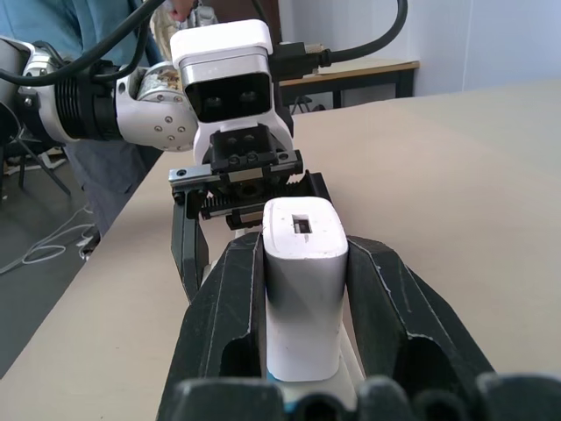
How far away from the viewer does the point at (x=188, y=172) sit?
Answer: 7.5 inches
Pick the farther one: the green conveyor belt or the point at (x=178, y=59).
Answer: I can't see the green conveyor belt here.
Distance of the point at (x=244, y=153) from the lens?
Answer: 7.3 inches
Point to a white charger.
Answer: (x=303, y=288)
